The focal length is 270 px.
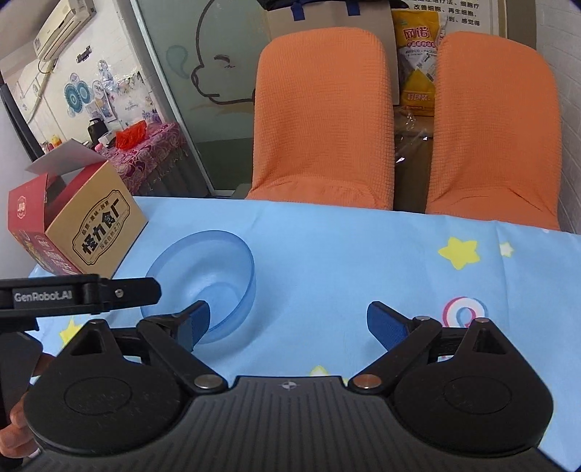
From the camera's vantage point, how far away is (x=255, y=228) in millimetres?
276

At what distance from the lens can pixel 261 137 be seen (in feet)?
2.270

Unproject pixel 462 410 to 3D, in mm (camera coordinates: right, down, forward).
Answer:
(36, 37, 40)

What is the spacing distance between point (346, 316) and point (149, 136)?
5.260 ft

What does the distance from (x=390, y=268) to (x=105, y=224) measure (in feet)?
1.010

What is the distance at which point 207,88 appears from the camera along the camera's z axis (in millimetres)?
1217

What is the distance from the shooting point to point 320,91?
570 mm

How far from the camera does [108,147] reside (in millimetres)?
1529

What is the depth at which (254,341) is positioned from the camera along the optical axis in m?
0.193

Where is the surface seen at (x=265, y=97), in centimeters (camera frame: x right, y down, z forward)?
(-6.3, -35.9, 63.5)

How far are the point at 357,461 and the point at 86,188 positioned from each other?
328mm

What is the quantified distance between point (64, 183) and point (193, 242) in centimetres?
28.0

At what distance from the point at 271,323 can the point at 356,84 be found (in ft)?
1.760

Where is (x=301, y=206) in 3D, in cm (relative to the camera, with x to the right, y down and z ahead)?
(1.2, -3.2, 28.4)

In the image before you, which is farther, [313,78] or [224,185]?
[224,185]

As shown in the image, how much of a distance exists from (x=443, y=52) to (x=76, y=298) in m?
0.713

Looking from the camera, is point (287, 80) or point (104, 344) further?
point (287, 80)

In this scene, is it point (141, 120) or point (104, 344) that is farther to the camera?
point (141, 120)

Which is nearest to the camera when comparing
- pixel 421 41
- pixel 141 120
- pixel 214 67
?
pixel 421 41

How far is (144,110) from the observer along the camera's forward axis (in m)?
1.438

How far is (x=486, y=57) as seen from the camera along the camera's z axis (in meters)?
0.385

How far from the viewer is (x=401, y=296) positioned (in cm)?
19.2

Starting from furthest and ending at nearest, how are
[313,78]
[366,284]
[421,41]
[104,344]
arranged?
[421,41], [313,78], [366,284], [104,344]
